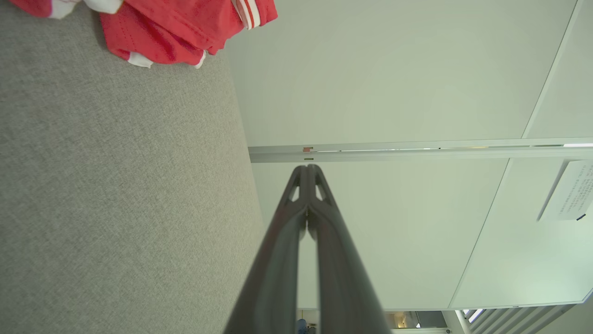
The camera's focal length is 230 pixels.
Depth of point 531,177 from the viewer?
I'd say 76.5 centimetres.

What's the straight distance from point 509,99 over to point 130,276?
~94.7 centimetres

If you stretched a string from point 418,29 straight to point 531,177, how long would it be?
It's about 67.6 centimetres.

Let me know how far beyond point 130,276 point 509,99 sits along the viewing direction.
47.2 centimetres farther.

